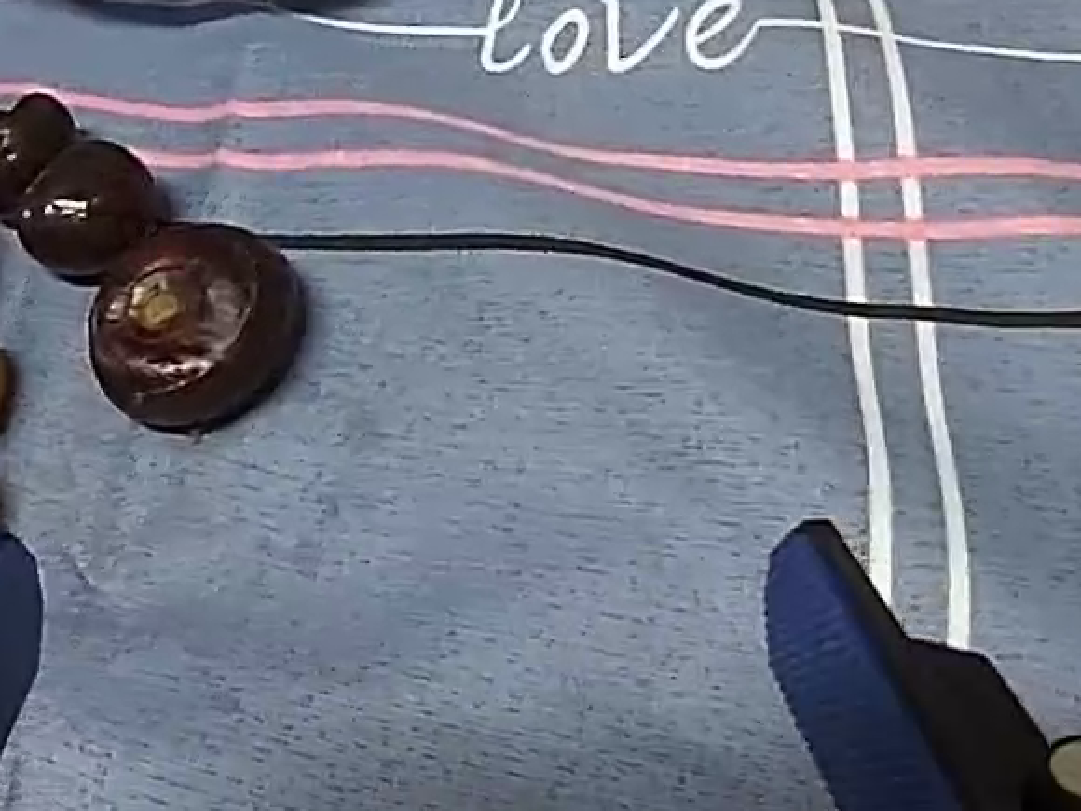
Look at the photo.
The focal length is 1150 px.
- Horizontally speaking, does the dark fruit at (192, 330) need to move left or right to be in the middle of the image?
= right
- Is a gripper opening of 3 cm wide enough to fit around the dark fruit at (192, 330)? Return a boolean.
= False
